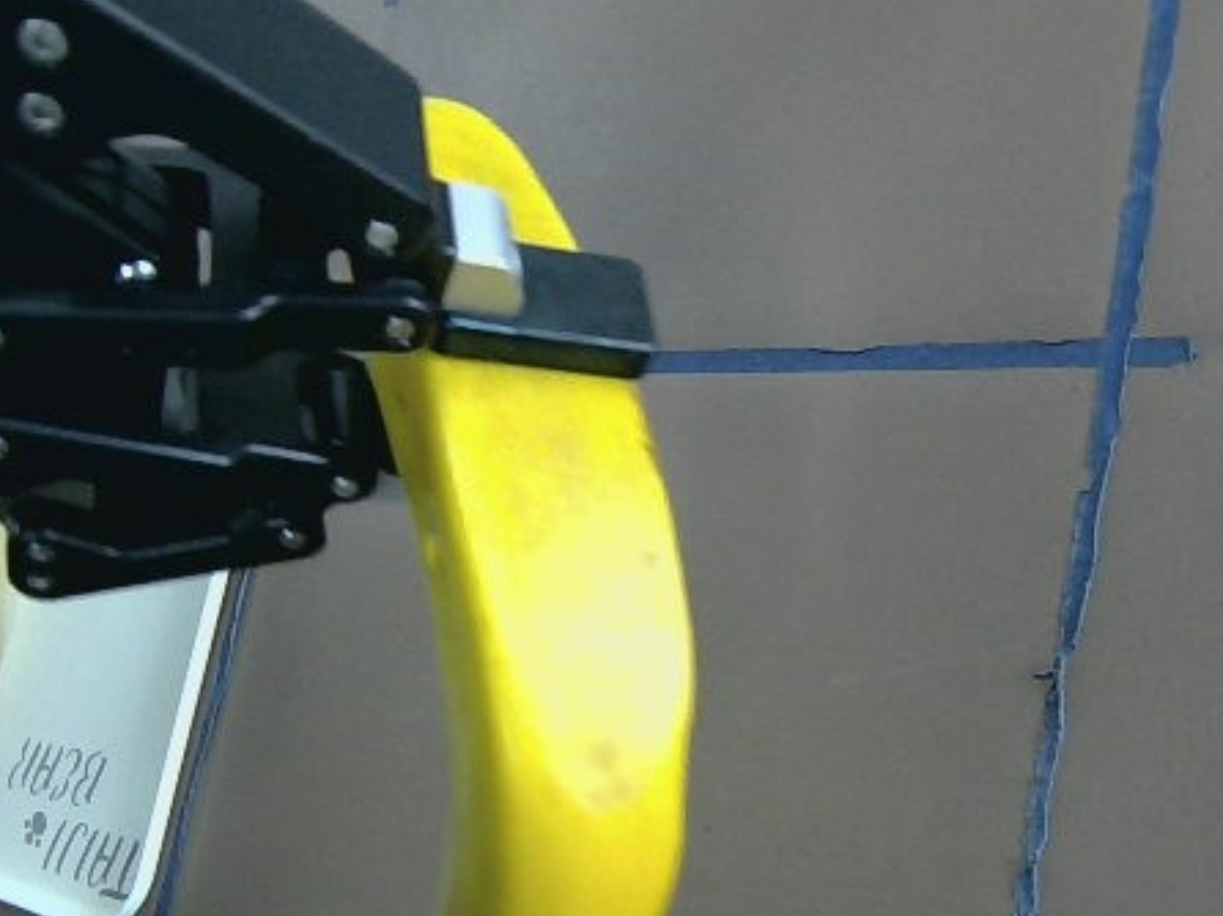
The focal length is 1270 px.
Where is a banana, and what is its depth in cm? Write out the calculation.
Position in the image: (530, 475)
Edge pixels: (447, 702), (691, 691)
Apparent span = sqrt((691 - 447)**2 + (702 - 691)**2) = 244 px
True span ~ 3.7 cm
Depth = focal length * true span / apparent span = 1270 * 3.7 / 244 = 19.3 cm
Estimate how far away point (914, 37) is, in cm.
49.6
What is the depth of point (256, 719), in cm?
60.8
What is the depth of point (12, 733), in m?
0.71
